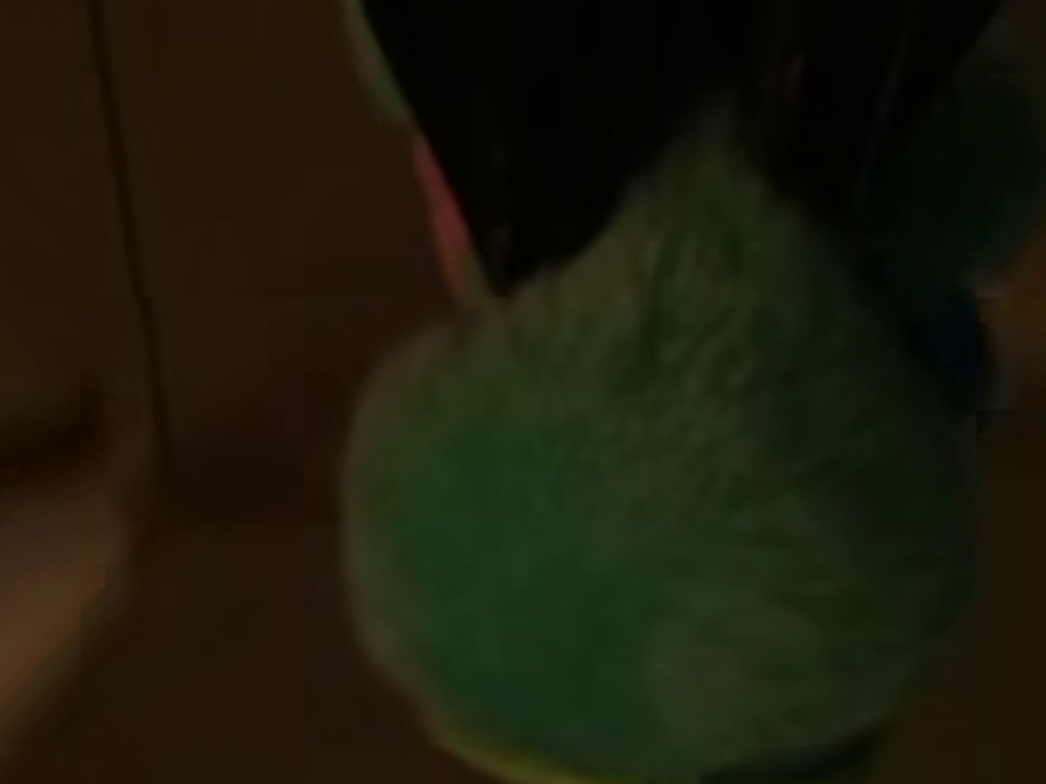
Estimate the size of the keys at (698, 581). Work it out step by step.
Actual size ≈ 4.0 cm
Opposite edges: (490, 305), (839, 769)
Size in the image = √((839 - 490)² + (769 - 305)²) = 581 px
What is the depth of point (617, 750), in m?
0.100
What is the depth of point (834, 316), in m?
0.080
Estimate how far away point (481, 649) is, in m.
0.101
